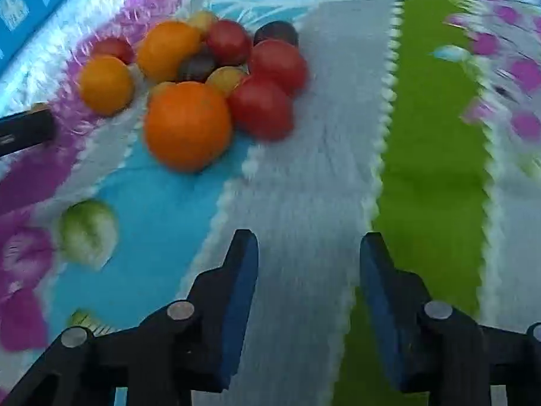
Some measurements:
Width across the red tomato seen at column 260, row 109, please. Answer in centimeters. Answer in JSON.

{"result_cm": 3.2}

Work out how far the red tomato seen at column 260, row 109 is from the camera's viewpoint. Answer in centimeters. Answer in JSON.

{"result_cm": 15.7}

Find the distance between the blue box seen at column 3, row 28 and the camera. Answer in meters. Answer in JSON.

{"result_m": 0.268}

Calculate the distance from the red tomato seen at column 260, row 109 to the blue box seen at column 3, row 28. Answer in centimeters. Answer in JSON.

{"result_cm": 33.7}

